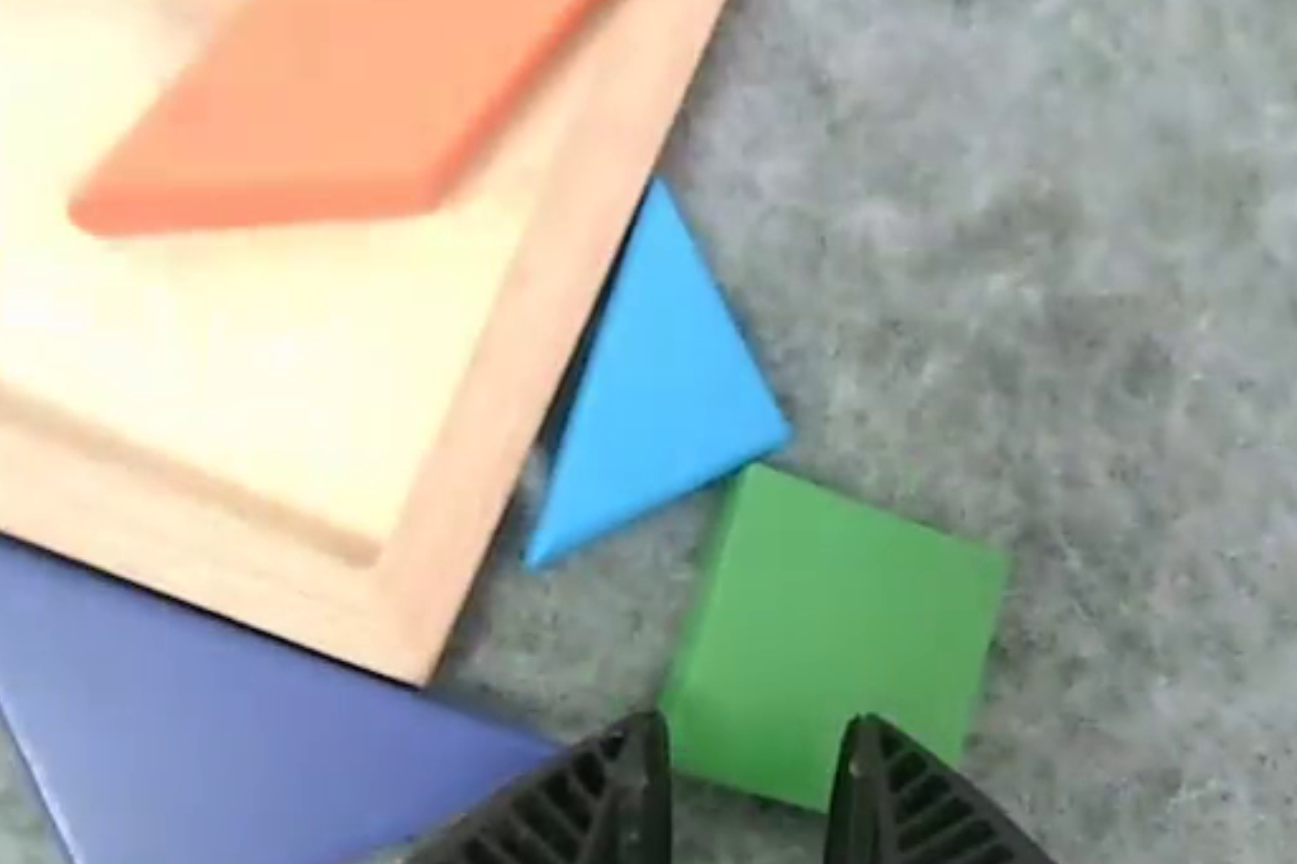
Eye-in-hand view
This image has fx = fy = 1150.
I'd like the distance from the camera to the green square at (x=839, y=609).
Roughly 13.3 cm
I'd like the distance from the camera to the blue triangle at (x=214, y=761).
Roughly 11.6 cm
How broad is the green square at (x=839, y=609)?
Roughly 3.5 cm
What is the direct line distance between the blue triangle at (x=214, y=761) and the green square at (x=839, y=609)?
Roughly 6.8 cm
